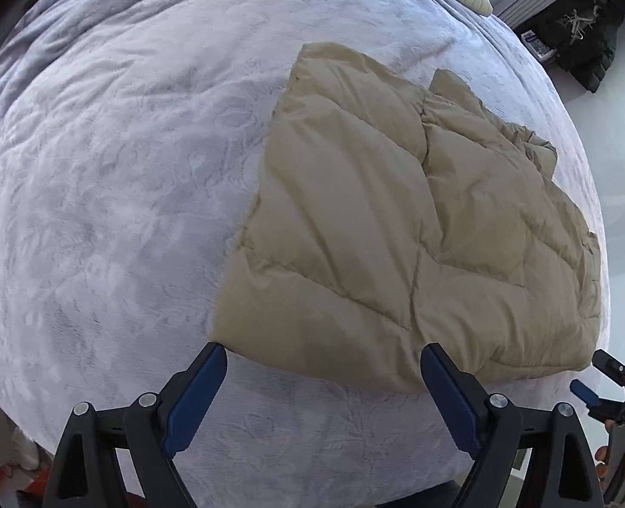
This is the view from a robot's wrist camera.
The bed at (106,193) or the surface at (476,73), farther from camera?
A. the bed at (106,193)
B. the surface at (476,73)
B

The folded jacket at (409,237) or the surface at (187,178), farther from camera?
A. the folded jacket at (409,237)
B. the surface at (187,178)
B

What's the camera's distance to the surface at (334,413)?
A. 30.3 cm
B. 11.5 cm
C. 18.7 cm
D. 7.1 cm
C

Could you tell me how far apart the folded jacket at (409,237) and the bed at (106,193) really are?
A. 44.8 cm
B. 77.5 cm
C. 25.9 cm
C

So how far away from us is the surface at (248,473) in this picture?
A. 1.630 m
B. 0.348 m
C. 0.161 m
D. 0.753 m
C

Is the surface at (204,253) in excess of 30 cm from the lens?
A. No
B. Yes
A

